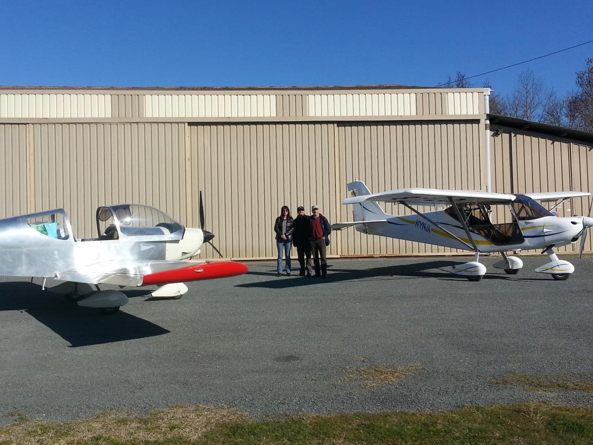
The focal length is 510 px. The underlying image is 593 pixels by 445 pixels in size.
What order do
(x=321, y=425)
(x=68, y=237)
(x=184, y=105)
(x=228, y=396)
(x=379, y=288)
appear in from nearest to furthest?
(x=321, y=425)
(x=228, y=396)
(x=68, y=237)
(x=379, y=288)
(x=184, y=105)

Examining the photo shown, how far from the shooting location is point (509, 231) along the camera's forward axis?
11810mm

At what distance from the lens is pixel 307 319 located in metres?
8.16

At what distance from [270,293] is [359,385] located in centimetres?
568

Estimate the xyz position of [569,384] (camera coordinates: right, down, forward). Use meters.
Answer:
(2.61, 1.55, 4.88)

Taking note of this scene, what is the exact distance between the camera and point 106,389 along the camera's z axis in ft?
16.8

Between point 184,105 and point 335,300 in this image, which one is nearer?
point 335,300

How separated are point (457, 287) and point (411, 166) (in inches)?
289

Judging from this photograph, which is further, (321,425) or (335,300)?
(335,300)

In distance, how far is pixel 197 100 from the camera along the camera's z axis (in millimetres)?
17002

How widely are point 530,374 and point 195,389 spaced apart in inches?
134

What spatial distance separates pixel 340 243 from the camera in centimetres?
1714

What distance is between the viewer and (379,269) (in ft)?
47.1

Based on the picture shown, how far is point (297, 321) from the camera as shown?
800 centimetres

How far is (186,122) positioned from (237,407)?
1361 cm

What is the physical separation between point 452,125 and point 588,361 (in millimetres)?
12989

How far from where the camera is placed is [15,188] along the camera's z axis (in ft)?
53.8

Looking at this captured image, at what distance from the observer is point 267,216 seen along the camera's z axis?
17.0 m

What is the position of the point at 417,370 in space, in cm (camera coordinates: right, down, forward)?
(131, 159, 548)

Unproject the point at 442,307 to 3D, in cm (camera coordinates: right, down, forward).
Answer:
(252, 147, 882)

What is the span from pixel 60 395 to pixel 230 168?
1255 centimetres

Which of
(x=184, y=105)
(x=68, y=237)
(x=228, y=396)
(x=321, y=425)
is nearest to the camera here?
(x=321, y=425)

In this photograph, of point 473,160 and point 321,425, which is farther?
point 473,160
